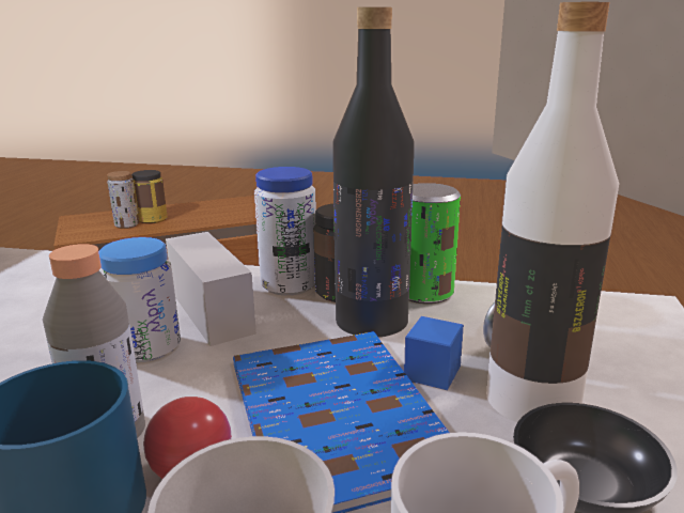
[request] For my depth test, please say which of the jar located at [285, 229] and the bottle located at [373, 191] is the farther object.
[reply] jar
[request] Identify the one closer to the camera: the block located at [433, 352] or the can located at [433, 243].
[reply] block
[request] What's the depth of point [15, 336] in this frame, in millimeters? Digits only.
[reply] 592
[request] Please tell me the depth of point [5, 441] as seen from the camera. Report lengths in millimeters. Digits only.
[reply] 372
[request] Tell which is farther away: point [417, 302] or point [165, 290].
[reply] point [417, 302]
[request] Give an estimate of the distance between the block located at [433, 352] and the jar located at [285, 229]. Report lengths in millimeters. Digits only.
[reply] 230
[request] Taking depth into account, what's the distance between the can located at [433, 243] and the bottle located at [373, 191], in millimeters? Digits only.
[reply] 122
[request] point [39, 430] further than 230mm from cam
True or false?
[reply] True
